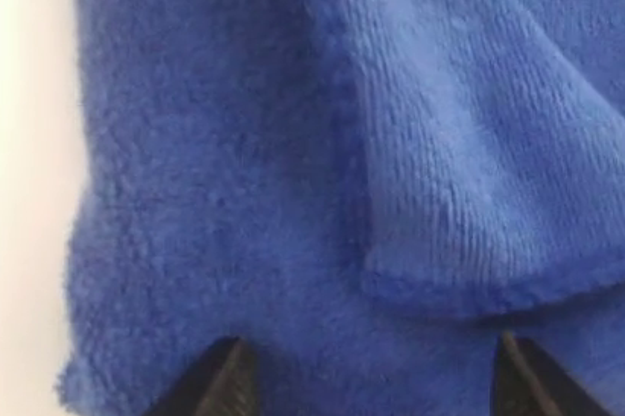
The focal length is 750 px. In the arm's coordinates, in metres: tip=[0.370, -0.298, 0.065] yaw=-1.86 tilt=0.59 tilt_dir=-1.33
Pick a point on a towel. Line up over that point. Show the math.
Towel: pixel (543, 161)
Going straight down, the gripper lands at: (332, 367)
Gap right in the picture ≈ 0.038 m
Gap up in the picture ≈ 0.035 m
Picture right, in the arm's axes = (cos(yaw), sin(yaw)) = (cos(-1.86), sin(-1.86)) = (-0.285, -0.958)
Picture up, in the arm's axes = (-sin(yaw), cos(yaw)) = (0.958, -0.285)
Move = gap right × picture right + gap up × picture up = 0.038 × (-0.285, -0.958) + 0.035 × (0.958, -0.285) = (0.023, -0.046) m
Goal = tip + move = (0.370, -0.298) + (0.023, -0.046) = (0.393, -0.344) m
Length of the move = √(0.023² + (-0.046)²) = 0.051 m
Lined up already (within 0.02 m)? 0.051 ≥ 0.02, so no
